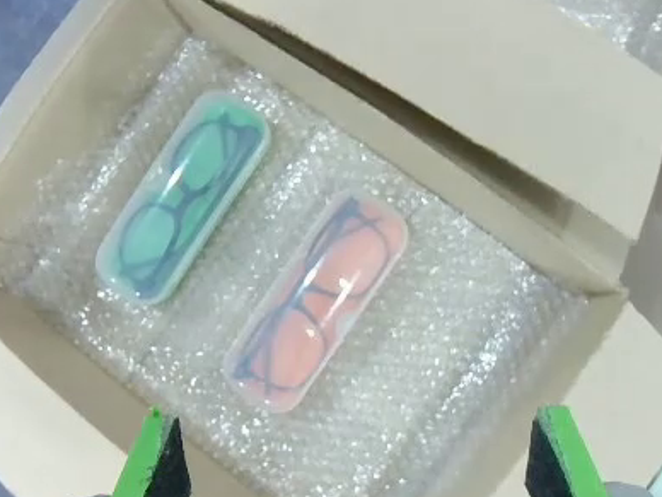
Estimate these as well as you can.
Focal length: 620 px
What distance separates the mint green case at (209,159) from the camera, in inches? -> Estimated at 16.5 in.
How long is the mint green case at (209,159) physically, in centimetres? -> 16.4 cm.
